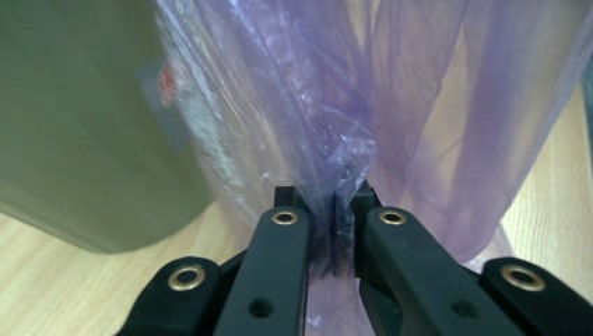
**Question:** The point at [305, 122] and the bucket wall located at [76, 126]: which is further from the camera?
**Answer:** The bucket wall located at [76, 126] is more distant.

